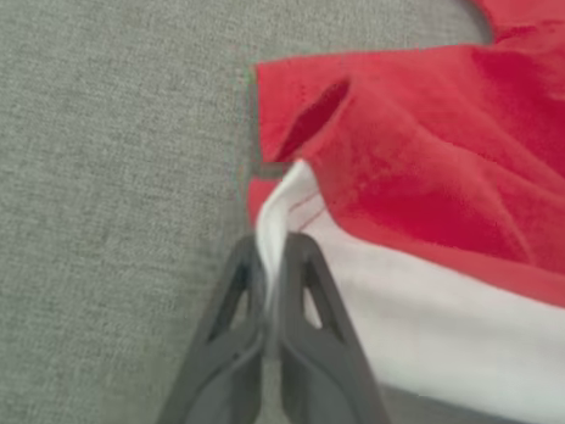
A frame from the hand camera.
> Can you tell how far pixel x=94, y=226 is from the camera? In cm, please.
about 15.5 cm
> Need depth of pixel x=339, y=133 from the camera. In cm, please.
about 17.6 cm
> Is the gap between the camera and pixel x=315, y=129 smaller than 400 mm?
yes
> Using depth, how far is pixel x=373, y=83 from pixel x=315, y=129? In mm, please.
about 26 mm
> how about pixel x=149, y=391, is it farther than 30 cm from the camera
no
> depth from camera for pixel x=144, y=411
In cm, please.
about 13.7 cm
